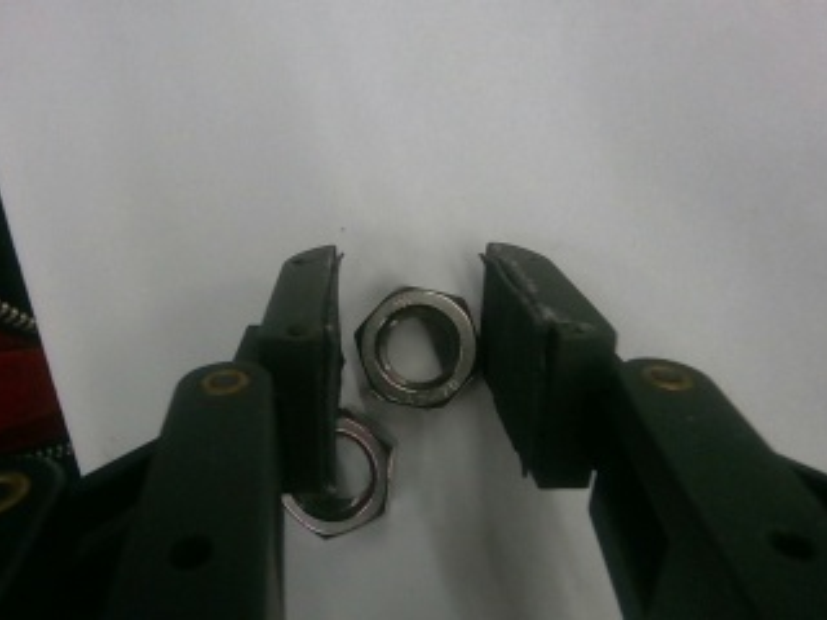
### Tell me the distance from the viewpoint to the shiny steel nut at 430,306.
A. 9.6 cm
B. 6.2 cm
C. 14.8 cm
A

